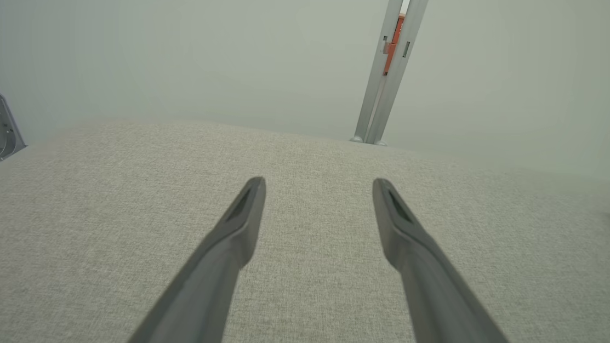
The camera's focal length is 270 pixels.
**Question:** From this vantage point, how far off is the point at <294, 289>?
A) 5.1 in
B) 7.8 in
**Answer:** B

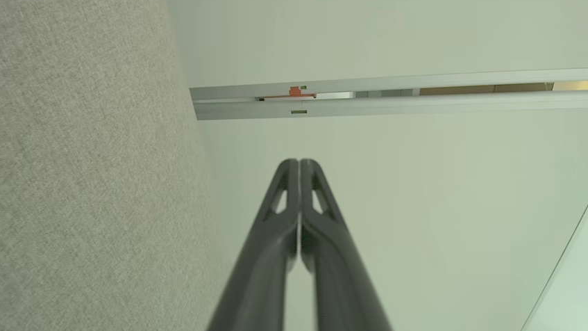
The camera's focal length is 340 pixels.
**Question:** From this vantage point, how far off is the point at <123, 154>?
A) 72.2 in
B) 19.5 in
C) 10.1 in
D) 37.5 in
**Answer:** C

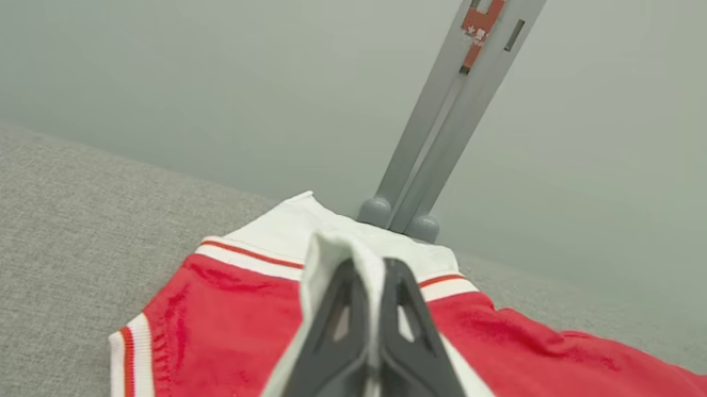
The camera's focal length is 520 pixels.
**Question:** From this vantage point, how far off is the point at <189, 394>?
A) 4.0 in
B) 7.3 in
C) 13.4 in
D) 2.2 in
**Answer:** B

